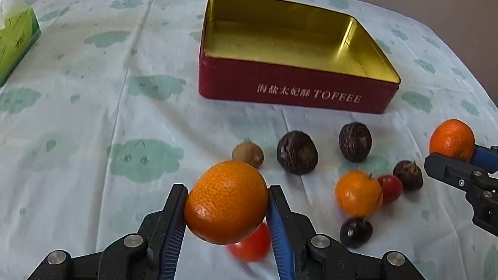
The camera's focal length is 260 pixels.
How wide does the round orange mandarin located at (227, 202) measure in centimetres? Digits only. 3.2
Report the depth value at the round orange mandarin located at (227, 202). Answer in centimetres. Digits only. 10.1
